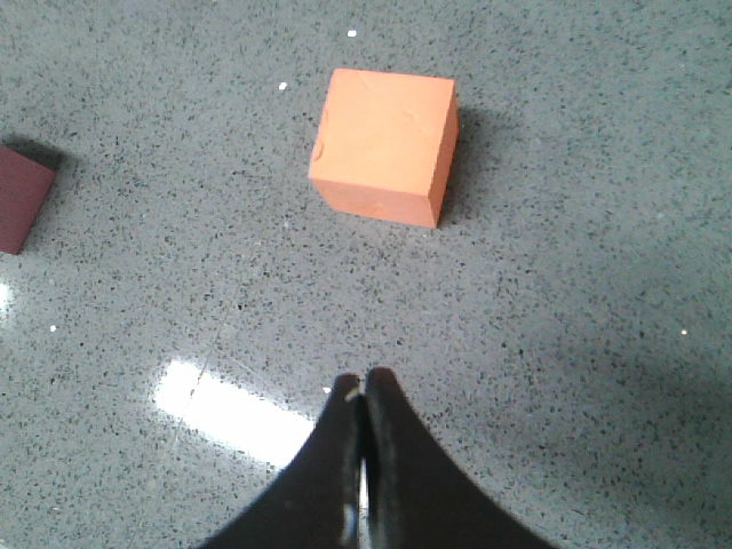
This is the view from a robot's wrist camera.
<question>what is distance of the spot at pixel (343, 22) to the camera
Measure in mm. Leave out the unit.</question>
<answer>358</answer>
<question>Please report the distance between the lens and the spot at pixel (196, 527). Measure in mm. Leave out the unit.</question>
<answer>308</answer>
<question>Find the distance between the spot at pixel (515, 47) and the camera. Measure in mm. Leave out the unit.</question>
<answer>332</answer>
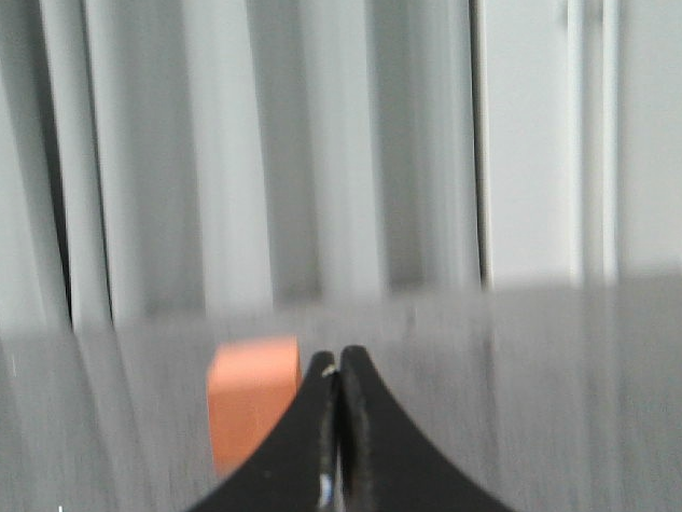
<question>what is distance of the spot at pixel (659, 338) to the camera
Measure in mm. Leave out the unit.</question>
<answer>514</answer>
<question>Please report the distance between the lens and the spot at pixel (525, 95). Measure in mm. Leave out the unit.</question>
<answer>718</answer>
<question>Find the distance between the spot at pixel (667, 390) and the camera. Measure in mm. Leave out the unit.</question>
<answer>412</answer>
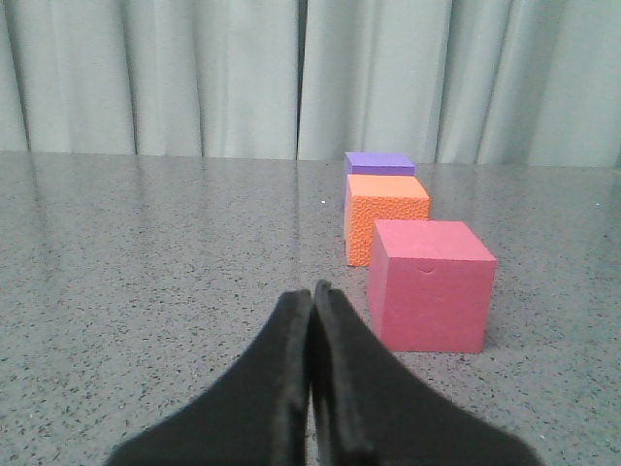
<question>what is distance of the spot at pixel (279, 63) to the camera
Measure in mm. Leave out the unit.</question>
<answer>690</answer>
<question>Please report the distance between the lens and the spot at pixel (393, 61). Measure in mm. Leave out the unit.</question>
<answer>685</answer>
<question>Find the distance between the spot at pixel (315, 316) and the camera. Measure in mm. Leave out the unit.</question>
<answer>109</answer>
